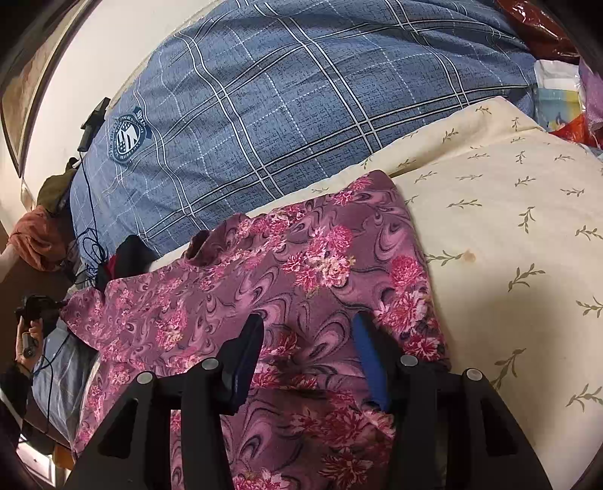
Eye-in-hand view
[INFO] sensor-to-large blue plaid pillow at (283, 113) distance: 27.4 centimetres
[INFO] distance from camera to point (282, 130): 28.5 centimetres
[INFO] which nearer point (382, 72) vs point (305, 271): point (305, 271)
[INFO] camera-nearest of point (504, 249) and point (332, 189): point (504, 249)
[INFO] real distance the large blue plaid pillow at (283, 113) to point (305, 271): 23.4 centimetres
